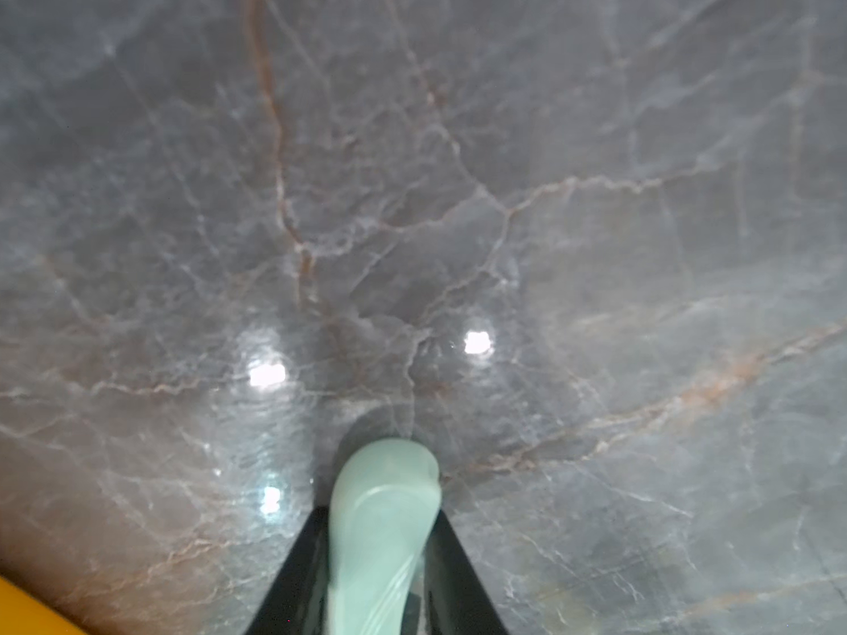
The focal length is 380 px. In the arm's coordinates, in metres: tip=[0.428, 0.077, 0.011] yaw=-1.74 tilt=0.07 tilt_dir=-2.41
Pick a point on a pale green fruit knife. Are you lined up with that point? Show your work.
Pale green fruit knife: at (382, 548)
Going straight down, the gripper lands at: (373, 531)
Offset right in the picture ~ 0.002 m
Offset up in the picture ~ 0.006 m (as if seen from straight overhead; perspective puts the point's pixel below the landing spot)
Picture right, in the arm's axes = (cos(yaw), sin(yaw)) = (cos(-1.74), sin(-1.74)) = (-0.168, -0.986)
Picture up, in the arm's axes = (-sin(yaw), cos(yaw)) = (0.986, -0.168)
Move = offset right * picture right + offset up * picture up = 0.002 * (-0.168, -0.986) + 0.006 * (0.986, -0.168) = (0.006, -0.003) m
Goal = tip + move = (0.428, 0.077) + (0.006, -0.003) = (0.434, 0.074) m
Length of the move = sqrt(0.006**2 + (-0.003)**2) = 0.007 m
Lined up (within 0.02 m)? 0.007 < 0.02, so yes
